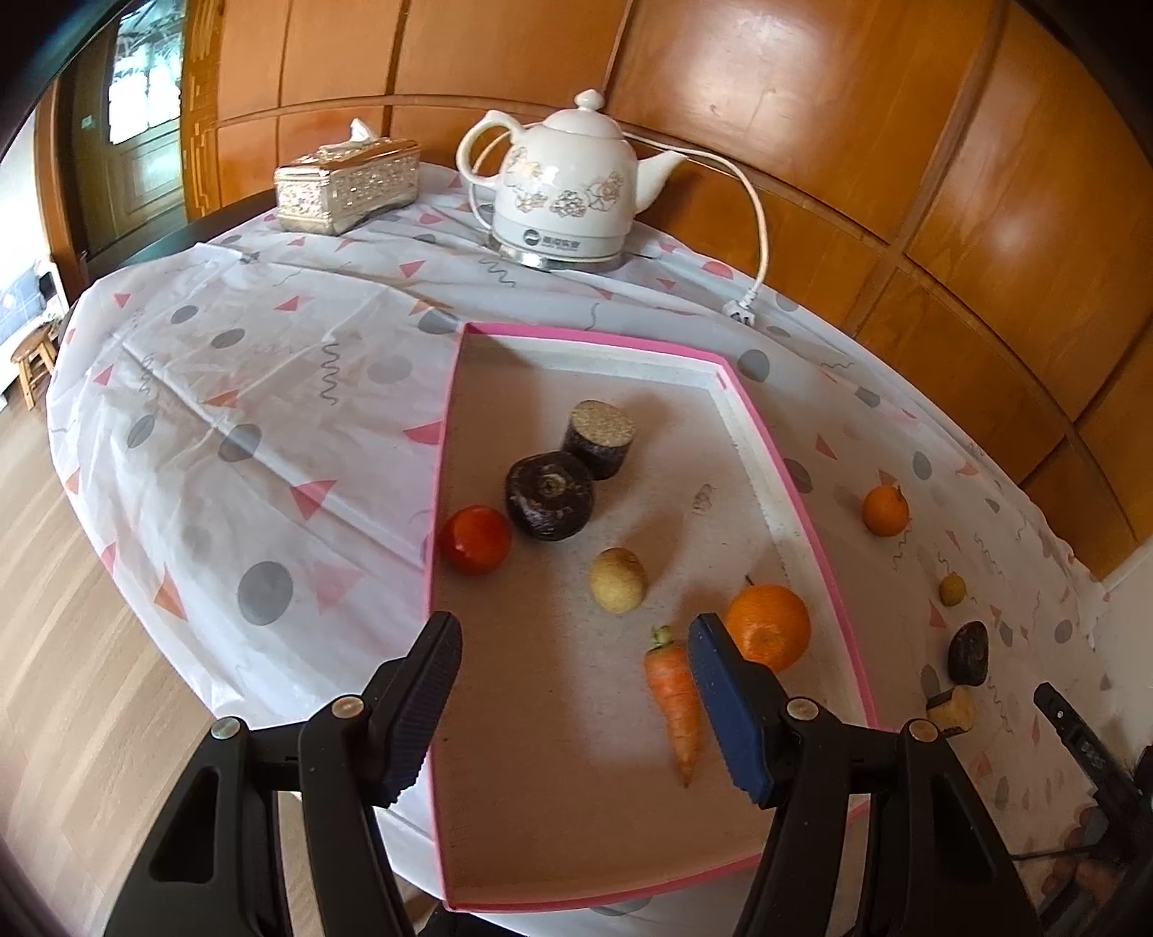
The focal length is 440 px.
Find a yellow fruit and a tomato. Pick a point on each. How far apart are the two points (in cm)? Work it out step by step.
Yellow fruit: pixel (618, 579), depth ~ 17.7 cm
Tomato: pixel (476, 539), depth ~ 17.2 cm
Gap across the image ~ 5.9 cm
Depth gap = 17.7 - 17.2 = 0.5 cm
Straight-line distance = sqrt(gap across the image**2 + depth gap**2) = sqrt(5.9**2 + 0.5**2) = 5.9 cm
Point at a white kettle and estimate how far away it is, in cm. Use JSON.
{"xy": [570, 199], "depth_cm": 33.9}
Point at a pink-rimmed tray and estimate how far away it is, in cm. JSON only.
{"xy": [720, 504], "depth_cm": 24.5}
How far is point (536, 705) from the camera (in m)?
0.160
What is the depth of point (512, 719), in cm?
15.4
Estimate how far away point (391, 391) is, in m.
0.252
